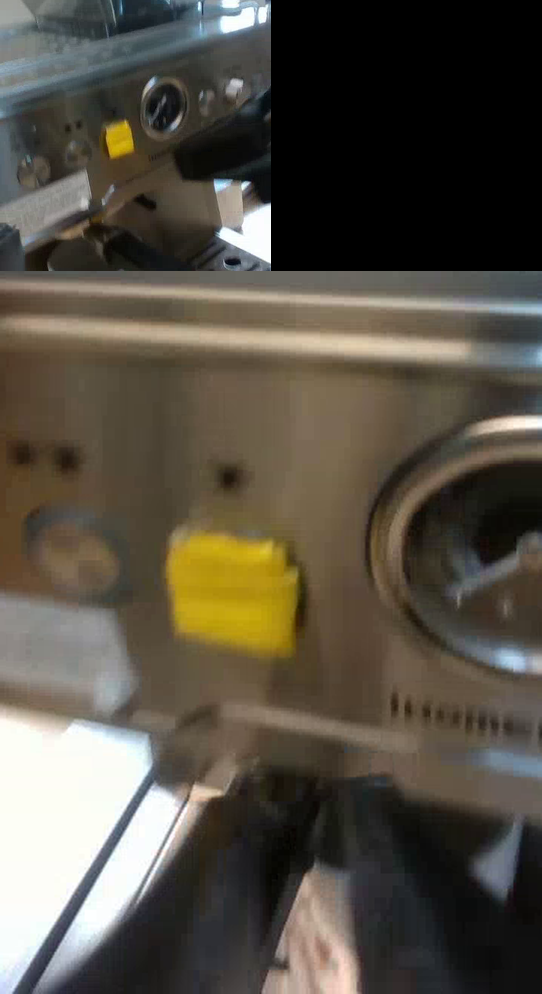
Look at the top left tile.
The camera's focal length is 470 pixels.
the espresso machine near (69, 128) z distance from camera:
11.3 inches.
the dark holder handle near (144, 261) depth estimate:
12.2 inches.
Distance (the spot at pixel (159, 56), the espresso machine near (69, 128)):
3.3 inches.
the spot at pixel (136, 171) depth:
13.1 inches.
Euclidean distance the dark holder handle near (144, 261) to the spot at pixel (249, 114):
4.7 inches.
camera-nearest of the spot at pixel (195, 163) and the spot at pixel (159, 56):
The spot at pixel (195, 163).
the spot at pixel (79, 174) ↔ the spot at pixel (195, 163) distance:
3.0 inches.
